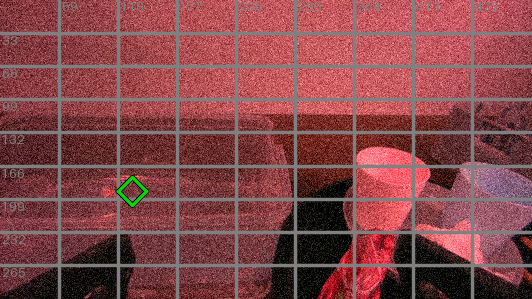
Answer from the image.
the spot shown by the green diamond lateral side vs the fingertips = Left
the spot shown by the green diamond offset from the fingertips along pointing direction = 22.9 centimetres
